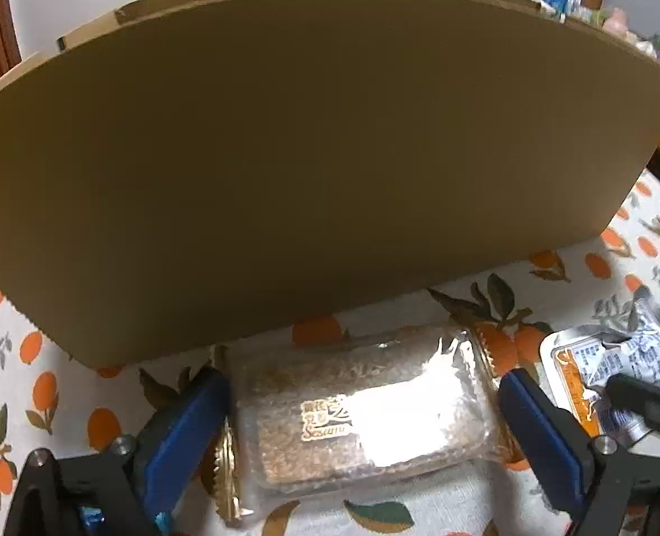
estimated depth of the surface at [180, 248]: 9 cm
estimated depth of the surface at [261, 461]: 9 cm
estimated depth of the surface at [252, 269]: 11 cm
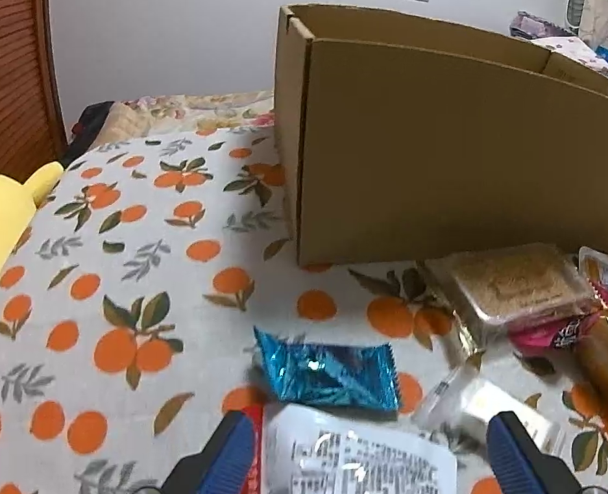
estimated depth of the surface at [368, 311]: 20 cm
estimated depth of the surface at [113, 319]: 19 cm
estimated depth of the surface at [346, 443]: 13 cm
